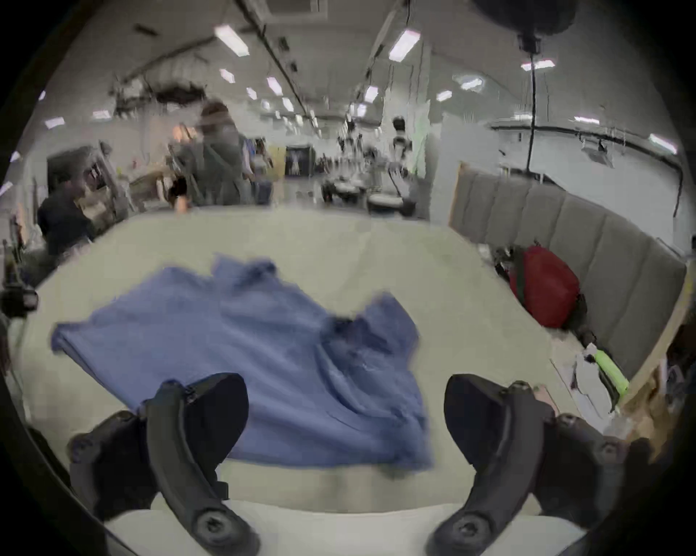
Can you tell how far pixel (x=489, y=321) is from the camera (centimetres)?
37 centimeters
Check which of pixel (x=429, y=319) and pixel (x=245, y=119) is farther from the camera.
Pixel (x=245, y=119)
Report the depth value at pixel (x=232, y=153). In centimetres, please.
94 centimeters
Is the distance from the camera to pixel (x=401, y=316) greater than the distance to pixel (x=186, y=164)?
No
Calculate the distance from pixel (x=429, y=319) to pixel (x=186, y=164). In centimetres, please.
147 centimeters
